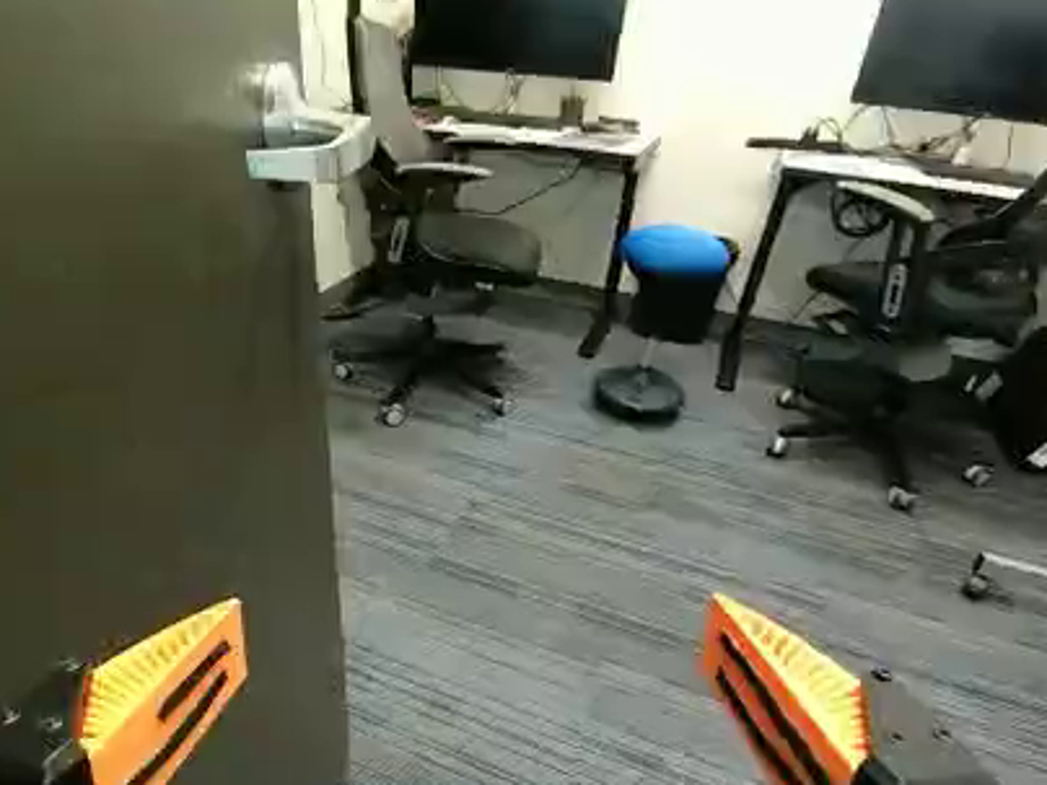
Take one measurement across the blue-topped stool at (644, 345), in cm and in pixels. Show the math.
True size ≈ 59.8 cm
Edges: (620, 414), (688, 227)
Size in the image = √((688 − 620)² + (414 − 227)²) = 199 px
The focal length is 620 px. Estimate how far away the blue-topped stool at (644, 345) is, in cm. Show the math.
Depth = focal length × true size / size in the image = 620 × 59.8 / 199 = 186.3 cm
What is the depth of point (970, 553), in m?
1.640
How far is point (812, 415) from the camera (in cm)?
219.4
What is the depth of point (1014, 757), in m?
1.158
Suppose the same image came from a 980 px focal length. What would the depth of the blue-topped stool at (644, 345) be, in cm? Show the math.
Depth = focal length × true size / size in the image = 980 × 59.8 / 199 = 294.5 cm
